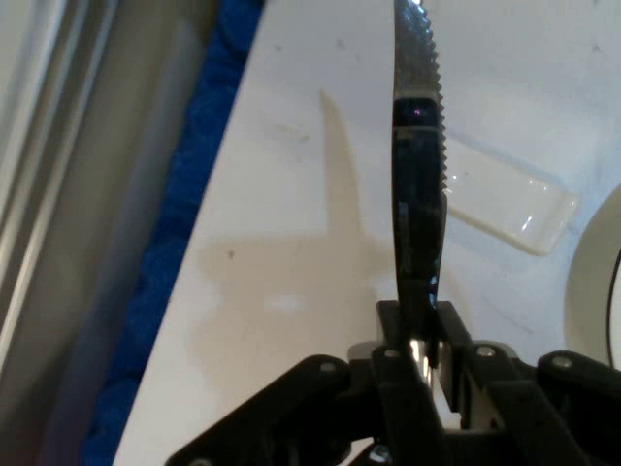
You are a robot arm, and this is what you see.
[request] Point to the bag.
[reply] I'd need a view that shows the bag, and this one doesn't.
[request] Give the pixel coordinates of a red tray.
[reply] The camera can't see the red tray from here.
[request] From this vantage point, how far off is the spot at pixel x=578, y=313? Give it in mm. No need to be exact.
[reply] 297mm from the camera.
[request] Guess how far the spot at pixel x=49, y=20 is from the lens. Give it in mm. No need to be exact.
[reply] About 344mm from the camera.
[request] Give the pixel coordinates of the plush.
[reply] I can't find the plush in this picture.
